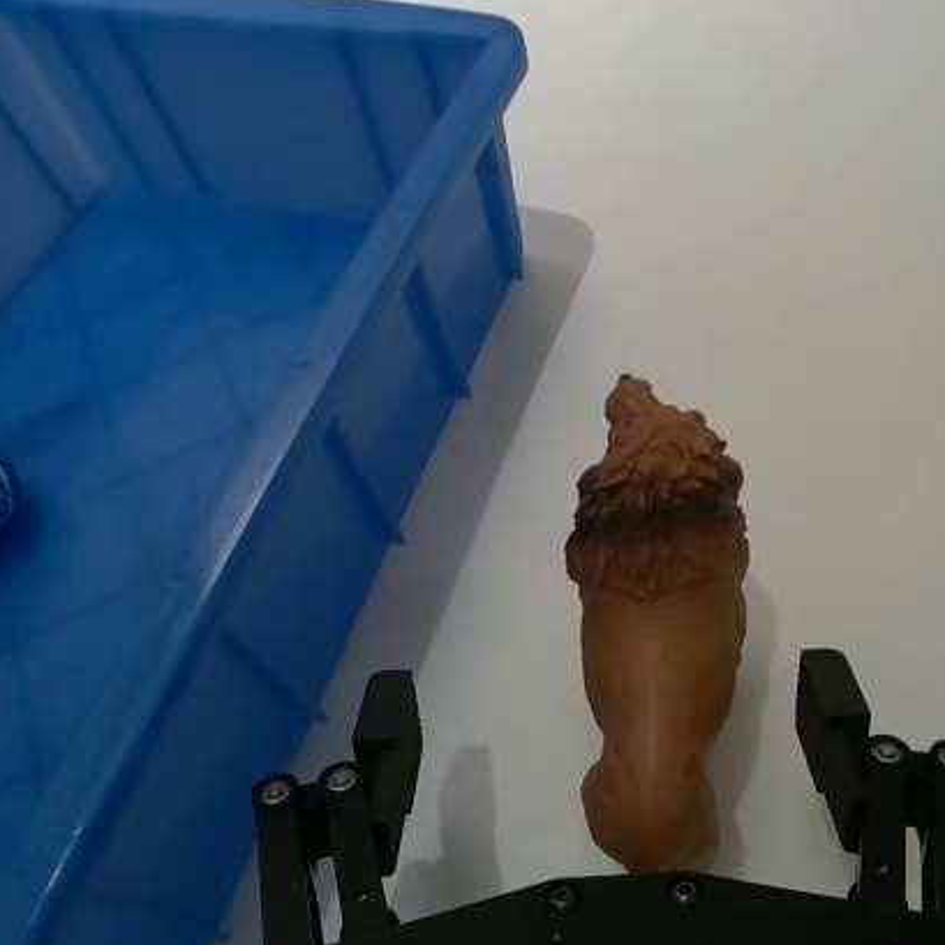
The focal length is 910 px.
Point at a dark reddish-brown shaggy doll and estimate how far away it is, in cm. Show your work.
Position in the image: (655, 599)
Edge pixels: (582, 626), (748, 619)
Span in pixels = sqrt((748 - 582)^2 + (626 - 619)^2) = 166 px
Physical span: about 3.1 cm
Distance from the camera = focal length * physical span / span in pixels = 910 * 3.1 / 166 = 17.0 cm
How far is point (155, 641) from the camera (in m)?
0.148
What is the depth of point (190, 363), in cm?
27.1
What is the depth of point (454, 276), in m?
0.235
